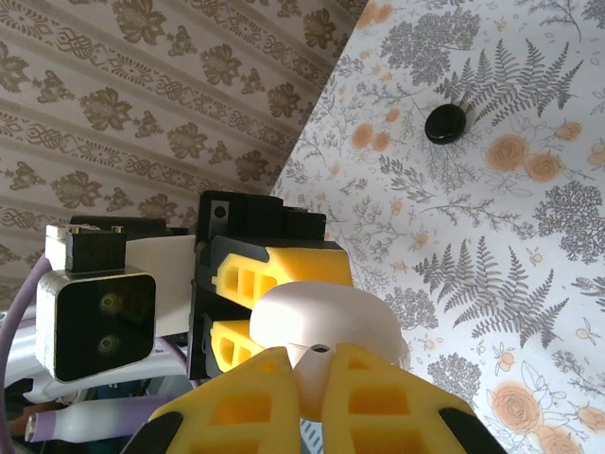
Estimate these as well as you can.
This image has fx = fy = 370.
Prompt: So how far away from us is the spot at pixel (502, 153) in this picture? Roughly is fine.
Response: approximately 39 centimetres

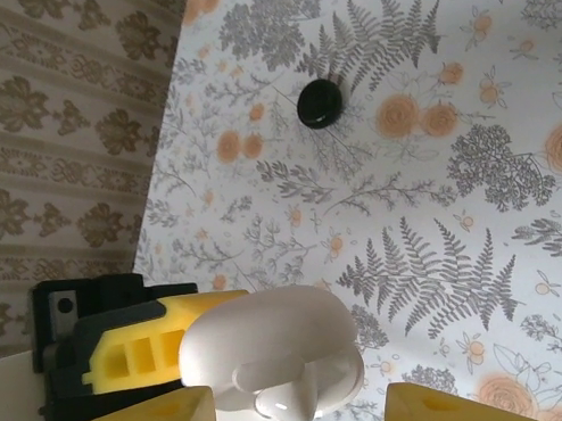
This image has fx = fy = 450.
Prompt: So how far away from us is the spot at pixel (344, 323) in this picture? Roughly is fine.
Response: approximately 11 centimetres

